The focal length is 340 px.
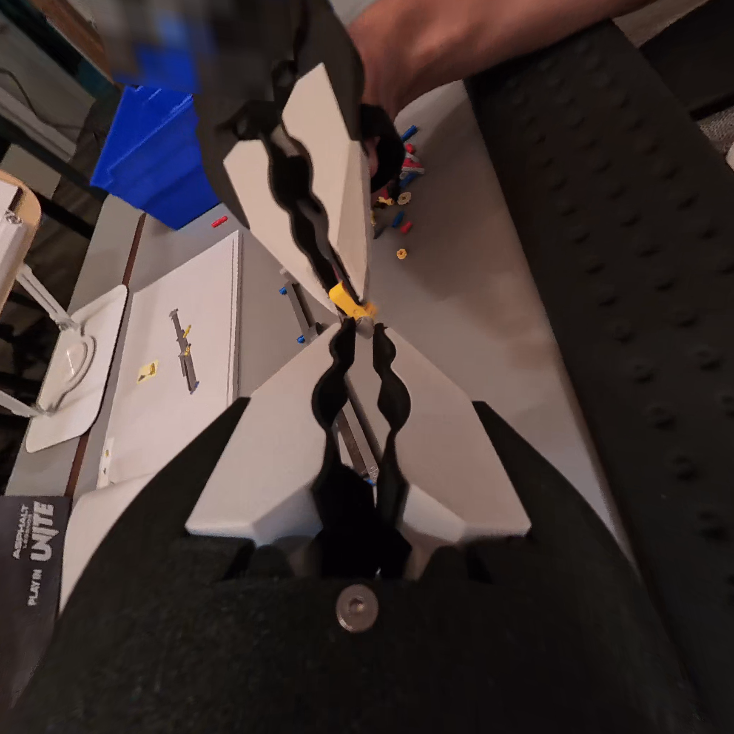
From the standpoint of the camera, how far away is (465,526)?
6.4 cm

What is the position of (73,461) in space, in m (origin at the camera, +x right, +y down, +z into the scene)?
(-0.350, 0.113, 0.404)

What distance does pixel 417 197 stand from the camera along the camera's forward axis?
0.296m

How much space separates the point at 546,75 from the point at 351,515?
0.334 m

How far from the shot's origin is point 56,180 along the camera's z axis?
381.0 cm

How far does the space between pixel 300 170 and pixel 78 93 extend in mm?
6558

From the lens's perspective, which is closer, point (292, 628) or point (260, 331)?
point (292, 628)

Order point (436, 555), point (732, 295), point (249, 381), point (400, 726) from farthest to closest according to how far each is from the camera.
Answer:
point (249, 381)
point (732, 295)
point (436, 555)
point (400, 726)

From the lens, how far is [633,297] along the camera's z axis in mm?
173

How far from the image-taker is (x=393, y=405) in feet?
0.332

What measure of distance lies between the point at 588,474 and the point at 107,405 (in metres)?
0.493

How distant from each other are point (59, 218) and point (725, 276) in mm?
2737

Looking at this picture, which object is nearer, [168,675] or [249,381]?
[168,675]

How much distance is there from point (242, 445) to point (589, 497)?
0.562 ft

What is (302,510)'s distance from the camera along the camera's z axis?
0.220 feet

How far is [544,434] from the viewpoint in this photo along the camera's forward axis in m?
0.188

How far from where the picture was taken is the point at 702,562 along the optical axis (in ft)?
0.429

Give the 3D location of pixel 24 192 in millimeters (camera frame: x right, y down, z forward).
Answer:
(-406, -207, 404)

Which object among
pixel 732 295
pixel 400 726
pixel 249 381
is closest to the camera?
pixel 400 726

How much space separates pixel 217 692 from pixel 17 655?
41.9 centimetres

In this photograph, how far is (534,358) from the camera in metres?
0.204

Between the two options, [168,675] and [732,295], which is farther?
[732,295]

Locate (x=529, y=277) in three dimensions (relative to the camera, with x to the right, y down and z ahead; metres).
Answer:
(0.105, -0.058, 0.224)
